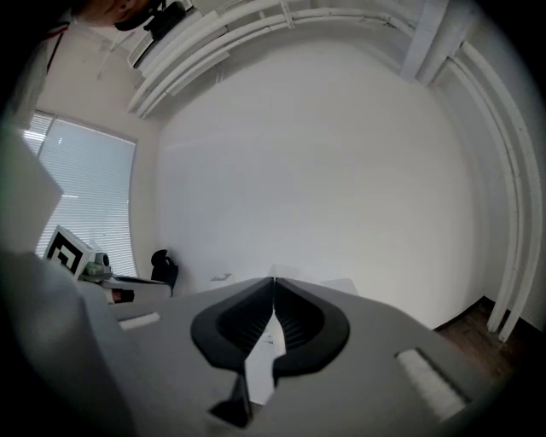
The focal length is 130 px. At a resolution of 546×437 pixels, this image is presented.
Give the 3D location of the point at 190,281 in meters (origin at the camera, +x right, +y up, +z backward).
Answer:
(-0.735, -0.563, -0.918)

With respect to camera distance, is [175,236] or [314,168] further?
[175,236]

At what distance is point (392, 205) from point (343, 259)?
1.282ft

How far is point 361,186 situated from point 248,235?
2.242 feet

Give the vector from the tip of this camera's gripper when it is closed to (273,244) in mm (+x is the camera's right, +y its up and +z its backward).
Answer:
(-7, -109, -609)

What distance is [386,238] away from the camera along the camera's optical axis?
54.2 centimetres

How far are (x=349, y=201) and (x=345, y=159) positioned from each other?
22.4cm

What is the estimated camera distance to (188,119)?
0.97 meters

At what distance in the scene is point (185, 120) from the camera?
988mm

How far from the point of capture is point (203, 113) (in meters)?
0.91

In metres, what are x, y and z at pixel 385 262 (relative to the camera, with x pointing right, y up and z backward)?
(0.582, -0.248, -0.540)

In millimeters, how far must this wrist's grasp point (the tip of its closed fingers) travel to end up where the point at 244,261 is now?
726

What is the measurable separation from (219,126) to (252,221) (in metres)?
0.79

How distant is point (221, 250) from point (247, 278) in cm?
25.8

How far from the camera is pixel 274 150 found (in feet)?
2.33

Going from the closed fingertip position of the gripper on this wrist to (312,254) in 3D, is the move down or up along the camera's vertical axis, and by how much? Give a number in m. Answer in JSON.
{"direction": "down", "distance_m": 0.154}

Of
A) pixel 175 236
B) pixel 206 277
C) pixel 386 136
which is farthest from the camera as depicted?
pixel 175 236

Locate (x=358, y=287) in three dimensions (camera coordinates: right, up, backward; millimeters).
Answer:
(451, -389, -577)

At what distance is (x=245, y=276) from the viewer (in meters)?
0.77

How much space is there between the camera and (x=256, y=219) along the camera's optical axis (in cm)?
74.4

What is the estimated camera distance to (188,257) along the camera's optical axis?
916 millimetres

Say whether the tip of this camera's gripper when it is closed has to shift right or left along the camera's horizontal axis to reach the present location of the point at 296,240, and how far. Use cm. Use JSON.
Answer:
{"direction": "right", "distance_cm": 11.7}

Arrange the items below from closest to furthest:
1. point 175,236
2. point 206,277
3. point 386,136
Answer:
1. point 386,136
2. point 206,277
3. point 175,236

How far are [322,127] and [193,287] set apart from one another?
151.1 centimetres

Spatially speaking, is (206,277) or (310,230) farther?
(206,277)

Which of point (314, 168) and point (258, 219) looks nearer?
point (314, 168)

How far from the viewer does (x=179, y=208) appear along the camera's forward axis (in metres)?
0.95
